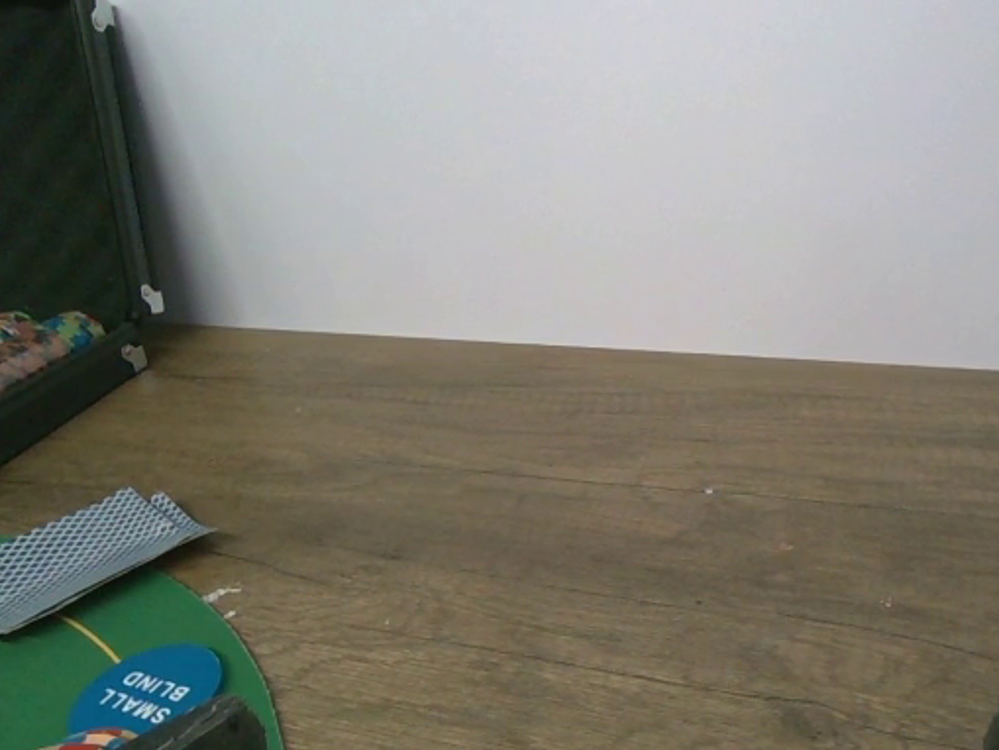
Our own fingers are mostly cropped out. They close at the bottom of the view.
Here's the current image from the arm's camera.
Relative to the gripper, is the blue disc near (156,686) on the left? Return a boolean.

True

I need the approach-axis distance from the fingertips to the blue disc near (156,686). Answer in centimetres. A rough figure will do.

Roughly 14 cm ahead of the tips.

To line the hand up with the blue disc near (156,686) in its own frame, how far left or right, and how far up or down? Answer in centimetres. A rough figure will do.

Shift 16 cm left and 11 cm down.

